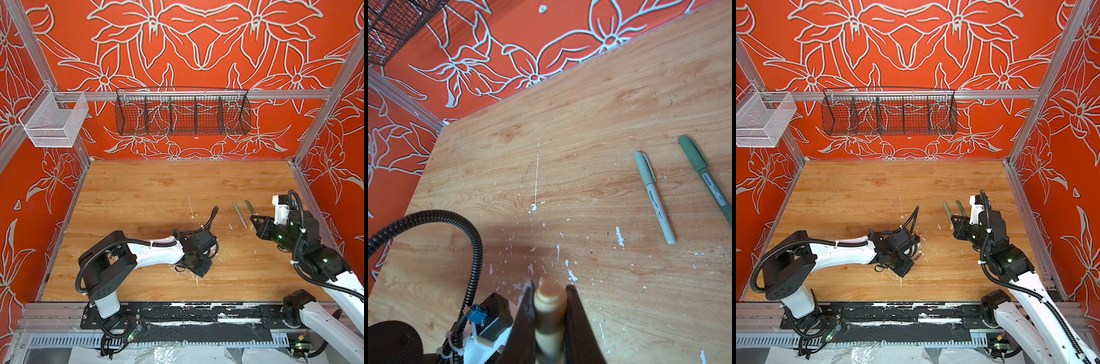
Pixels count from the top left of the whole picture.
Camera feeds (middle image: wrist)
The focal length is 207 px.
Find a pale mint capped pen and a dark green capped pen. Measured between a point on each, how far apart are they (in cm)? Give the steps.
Pale mint capped pen: pixel (656, 197), depth ≈ 28.6 cm
Dark green capped pen: pixel (711, 183), depth ≈ 25.8 cm
Difference in the image plane ≈ 5.8 cm
Depth difference = 28.6 - 25.8 = 2.8 cm
Distance = √(difference in the image plane² + depth difference²) = √(5.8² + 2.8²) = 6.4 cm
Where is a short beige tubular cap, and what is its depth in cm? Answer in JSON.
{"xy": [550, 308], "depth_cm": 7.4}
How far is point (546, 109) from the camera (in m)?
0.530
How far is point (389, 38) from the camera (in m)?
0.568
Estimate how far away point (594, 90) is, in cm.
46.1
